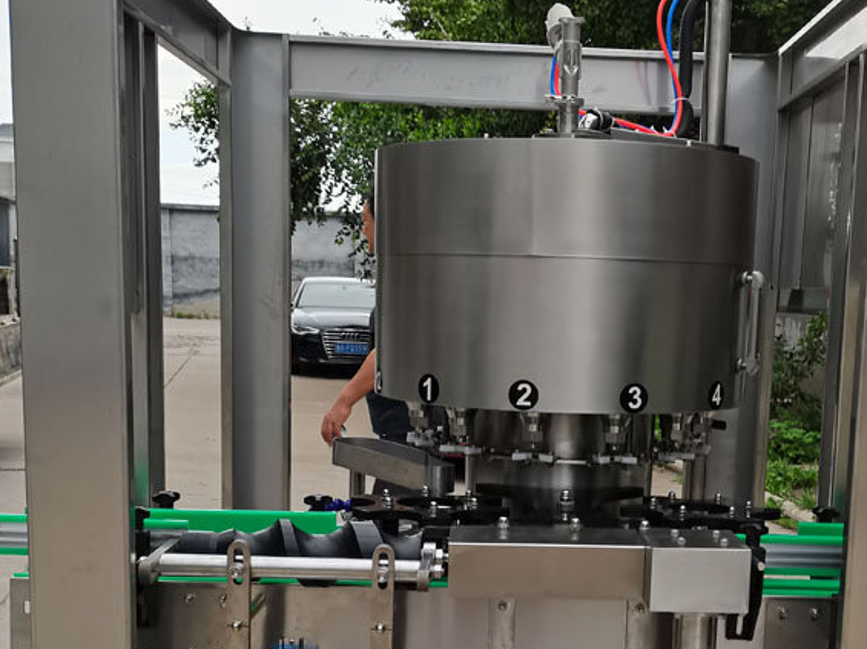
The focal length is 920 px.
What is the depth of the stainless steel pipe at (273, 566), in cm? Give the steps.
Endpoints: (158, 564), (419, 573)
Real size: about 33.3 cm
Size in pixels = sqrt((419 - 158)^2 + (573 - 564)^2) = 261 px
Distance from the camera = focal length * real size / size in pixels = 920 * 33.3 / 261 = 117.4 cm
